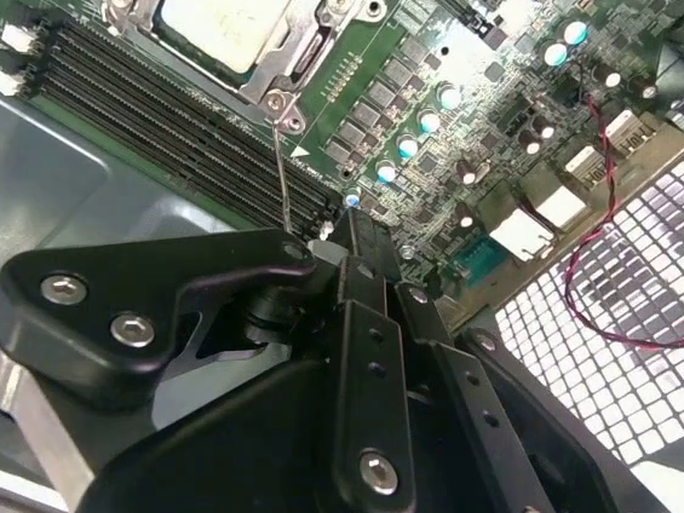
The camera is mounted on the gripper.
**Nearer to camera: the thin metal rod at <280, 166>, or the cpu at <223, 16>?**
the cpu

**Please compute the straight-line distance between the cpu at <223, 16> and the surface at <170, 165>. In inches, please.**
2.9 inches

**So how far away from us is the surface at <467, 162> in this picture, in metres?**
0.219 metres

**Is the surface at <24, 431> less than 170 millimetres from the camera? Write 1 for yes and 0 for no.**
1

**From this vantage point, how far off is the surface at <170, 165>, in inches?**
8.8 inches

